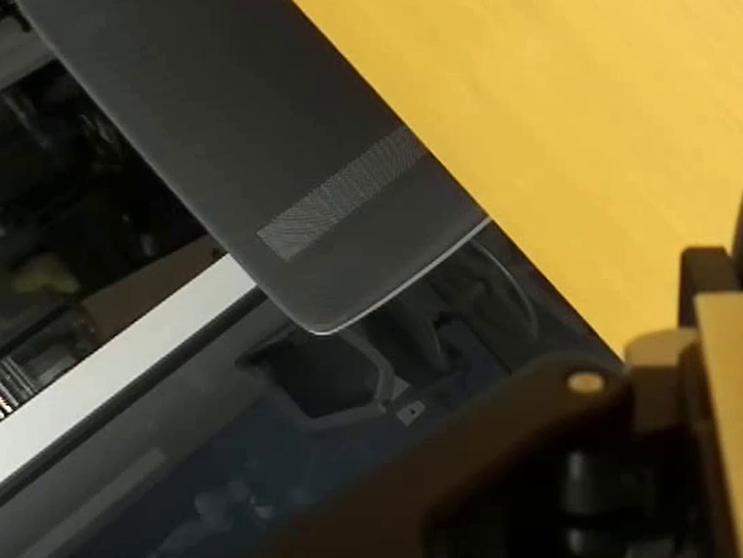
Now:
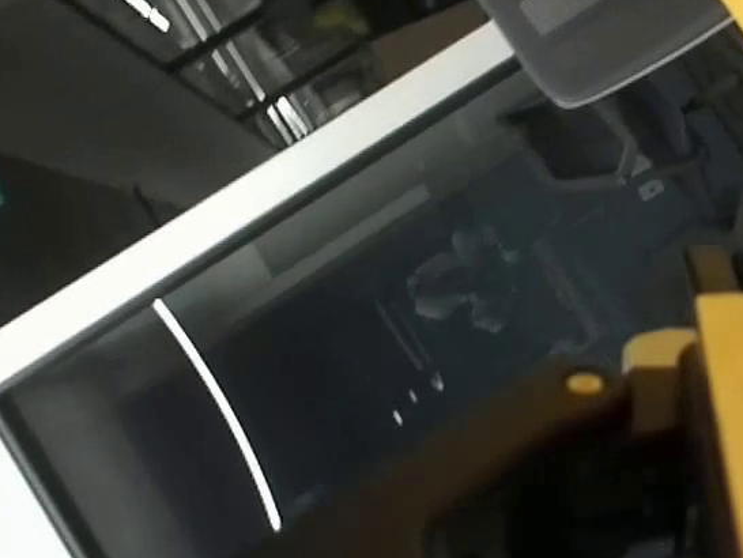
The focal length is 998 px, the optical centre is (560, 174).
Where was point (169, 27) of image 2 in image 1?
out of view
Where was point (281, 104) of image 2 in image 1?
out of view
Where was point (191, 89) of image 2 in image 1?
out of view
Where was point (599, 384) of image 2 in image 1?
on the gripper
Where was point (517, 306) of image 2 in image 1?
out of view
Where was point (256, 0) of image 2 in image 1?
out of view
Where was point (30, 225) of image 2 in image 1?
out of view
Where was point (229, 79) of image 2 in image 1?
out of view
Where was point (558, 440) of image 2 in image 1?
on the gripper
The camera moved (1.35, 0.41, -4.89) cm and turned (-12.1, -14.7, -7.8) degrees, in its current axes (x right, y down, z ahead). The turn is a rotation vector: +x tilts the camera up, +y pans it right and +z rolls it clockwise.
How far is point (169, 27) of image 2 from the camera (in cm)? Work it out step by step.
In image 1: out of view, so can't triangulate
Depth ≈ 429.1 cm
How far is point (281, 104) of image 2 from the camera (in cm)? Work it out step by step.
In image 1: out of view, so can't triangulate
Depth ≈ 445.8 cm
